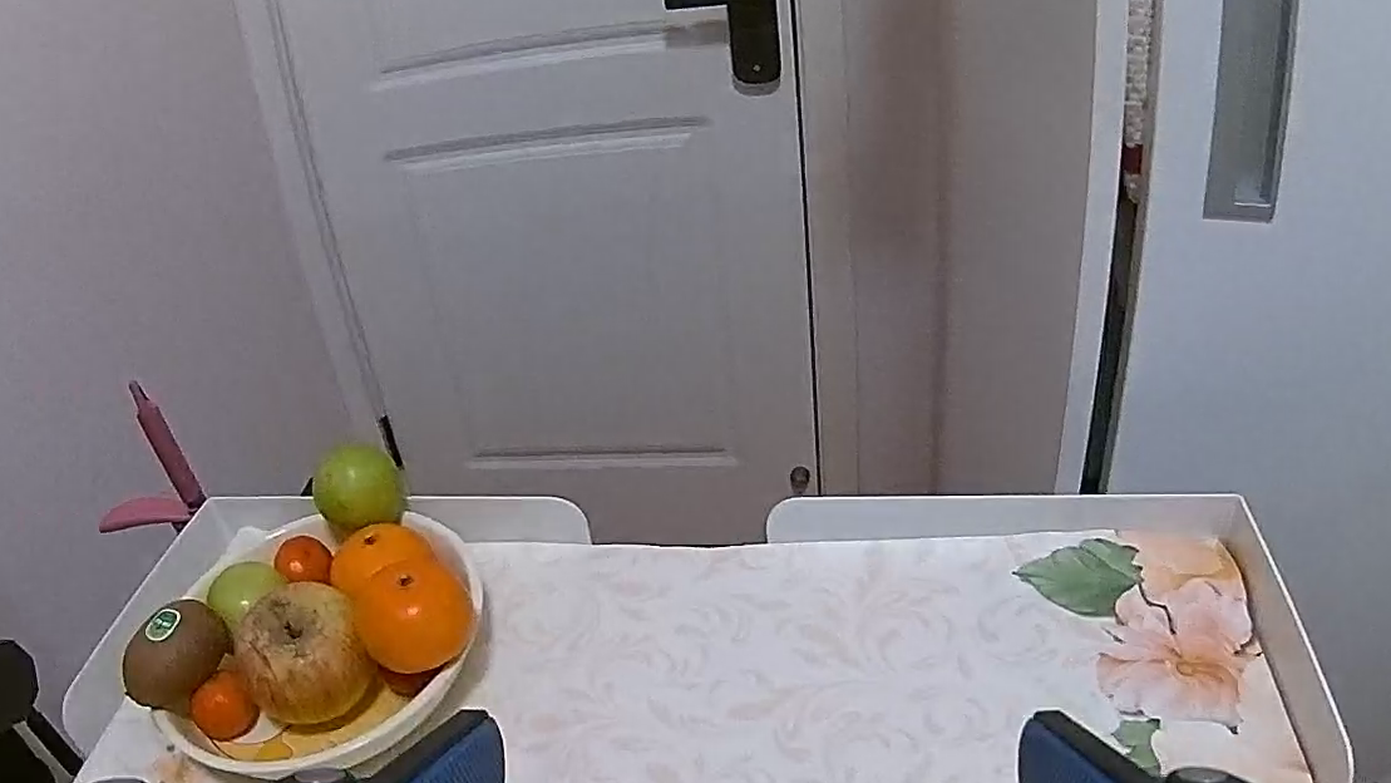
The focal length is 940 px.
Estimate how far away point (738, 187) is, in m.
1.25
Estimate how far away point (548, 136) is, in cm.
122.3
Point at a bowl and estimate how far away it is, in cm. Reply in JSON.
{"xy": [363, 737], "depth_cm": 39.3}
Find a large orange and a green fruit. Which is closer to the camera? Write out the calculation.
Large orange: at (412, 611), depth ~ 40.8 cm
Green fruit: at (355, 487), depth ~ 48.8 cm
Compare the depths: 40.8 < 48.8
Closer to the camera: large orange
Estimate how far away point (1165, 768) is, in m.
0.39
